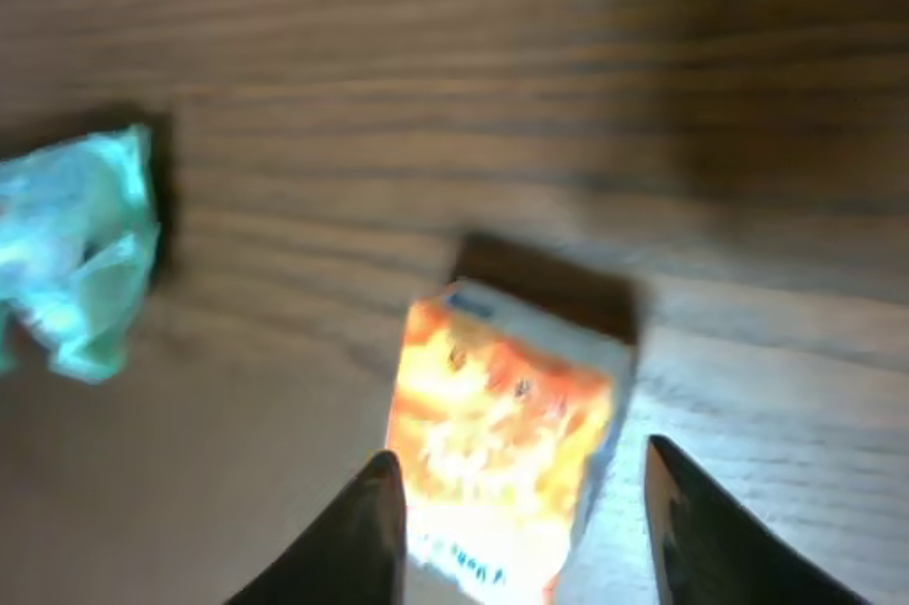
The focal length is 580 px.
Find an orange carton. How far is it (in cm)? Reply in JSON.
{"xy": [505, 437], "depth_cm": 12.8}
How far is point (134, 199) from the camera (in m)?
0.178
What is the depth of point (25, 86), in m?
0.203
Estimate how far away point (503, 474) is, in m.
0.130
